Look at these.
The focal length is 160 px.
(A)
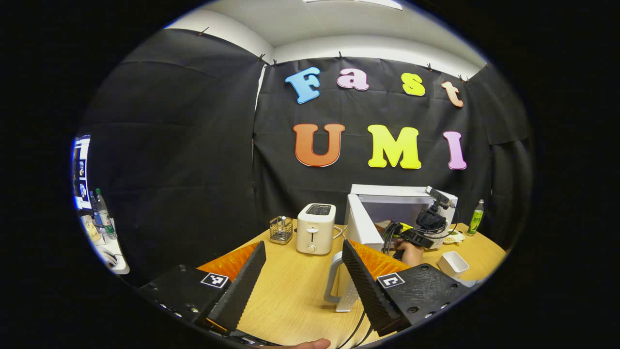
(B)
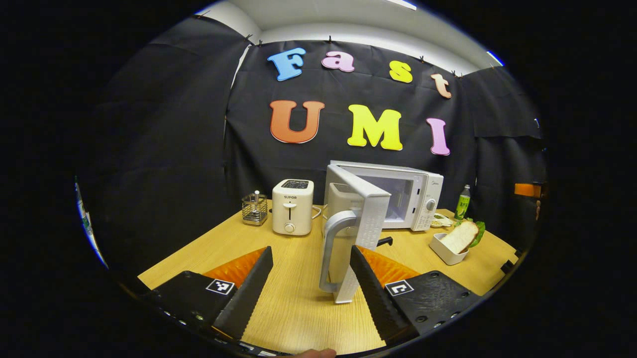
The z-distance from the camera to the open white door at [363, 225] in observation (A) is 22.7 cm.
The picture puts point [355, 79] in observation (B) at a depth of 82.2 cm.
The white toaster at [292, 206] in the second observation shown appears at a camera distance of 44.4 cm.
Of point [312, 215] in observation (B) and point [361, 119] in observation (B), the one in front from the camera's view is point [312, 215] in observation (B).
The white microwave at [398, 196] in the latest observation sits 56.3 cm from the camera.
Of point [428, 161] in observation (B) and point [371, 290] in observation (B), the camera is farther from point [428, 161] in observation (B).
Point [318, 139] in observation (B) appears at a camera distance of 88.1 cm.
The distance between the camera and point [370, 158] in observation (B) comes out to 89.8 cm.
